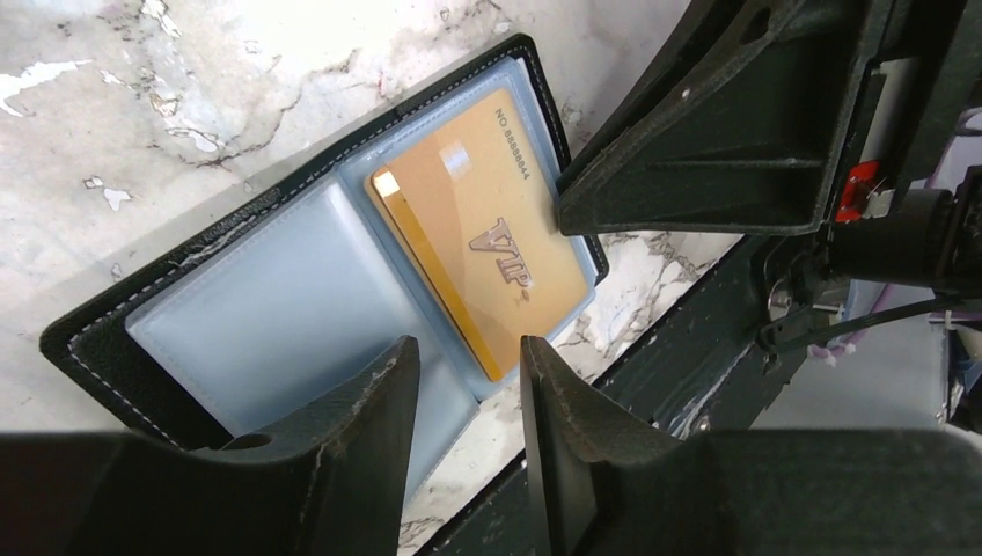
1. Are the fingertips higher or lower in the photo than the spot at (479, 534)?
In the photo, the fingertips appear higher than the spot at (479, 534).
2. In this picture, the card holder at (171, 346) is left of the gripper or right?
Left, as far as I can tell.
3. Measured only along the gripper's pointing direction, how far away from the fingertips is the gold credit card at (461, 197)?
Estimated 4.1 cm.
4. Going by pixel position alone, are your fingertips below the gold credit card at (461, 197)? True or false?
True.
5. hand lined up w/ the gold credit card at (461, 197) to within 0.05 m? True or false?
True
